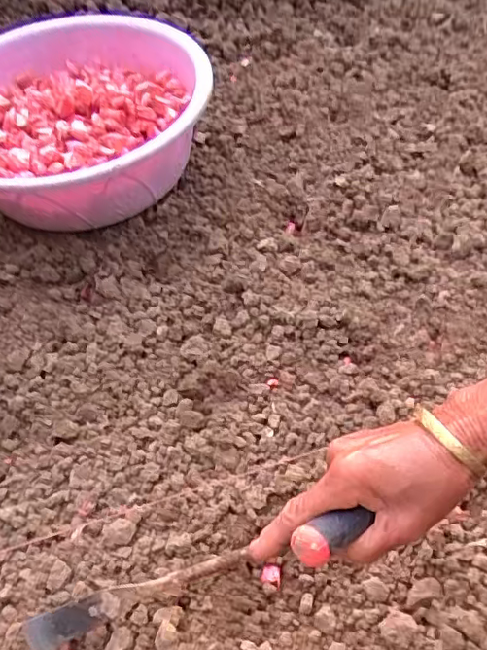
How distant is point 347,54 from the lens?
1.05 m

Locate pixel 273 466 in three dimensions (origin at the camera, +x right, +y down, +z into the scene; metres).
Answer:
(0.030, 0.140, 0.553)

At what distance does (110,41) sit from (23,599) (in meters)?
0.75

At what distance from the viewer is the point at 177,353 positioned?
2.128 ft

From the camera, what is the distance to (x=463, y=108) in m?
0.91

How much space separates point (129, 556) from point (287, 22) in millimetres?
964

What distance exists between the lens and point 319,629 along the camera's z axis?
451 millimetres

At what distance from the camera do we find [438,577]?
46.7 centimetres

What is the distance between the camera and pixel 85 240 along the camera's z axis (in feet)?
2.56

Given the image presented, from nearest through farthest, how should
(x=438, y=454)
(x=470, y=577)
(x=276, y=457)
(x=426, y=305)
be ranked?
(x=438, y=454), (x=470, y=577), (x=276, y=457), (x=426, y=305)

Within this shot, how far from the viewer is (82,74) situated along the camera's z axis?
35.80 inches

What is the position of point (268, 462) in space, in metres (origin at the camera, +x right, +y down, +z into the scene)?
(0.026, 0.137, 0.555)

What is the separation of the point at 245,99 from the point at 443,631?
2.670 feet

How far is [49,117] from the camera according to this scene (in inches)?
32.03

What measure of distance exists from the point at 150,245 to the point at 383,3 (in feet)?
2.38

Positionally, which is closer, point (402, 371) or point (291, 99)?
point (402, 371)

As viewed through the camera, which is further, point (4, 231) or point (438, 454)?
point (4, 231)

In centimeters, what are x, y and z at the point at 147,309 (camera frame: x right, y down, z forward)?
(-11.2, -1.5, 69.5)

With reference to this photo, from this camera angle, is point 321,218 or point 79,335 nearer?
point 79,335

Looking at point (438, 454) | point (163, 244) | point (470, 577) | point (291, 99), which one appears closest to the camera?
point (438, 454)

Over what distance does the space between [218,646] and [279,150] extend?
67.1 cm

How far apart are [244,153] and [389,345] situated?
0.40m

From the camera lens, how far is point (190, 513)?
1.722 feet
